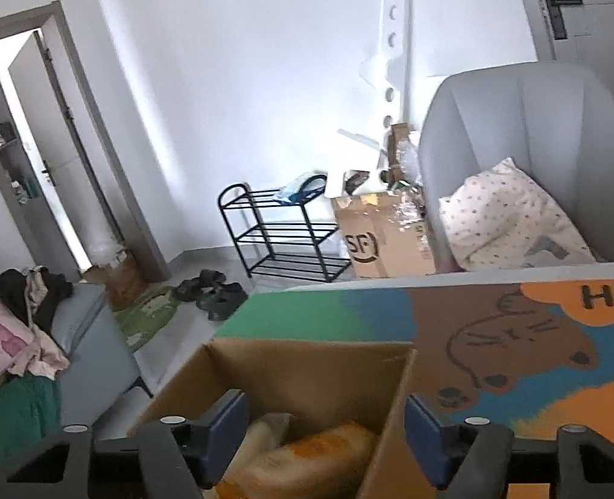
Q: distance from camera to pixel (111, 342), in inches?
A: ~62 inches.
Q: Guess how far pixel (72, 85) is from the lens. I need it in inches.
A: ~96 inches.
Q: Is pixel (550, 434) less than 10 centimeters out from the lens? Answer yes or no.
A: No.
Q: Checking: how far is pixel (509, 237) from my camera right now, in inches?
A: ~33 inches.
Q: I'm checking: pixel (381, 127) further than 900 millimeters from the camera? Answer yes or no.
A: Yes.
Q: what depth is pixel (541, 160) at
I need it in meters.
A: ~0.87 meters.
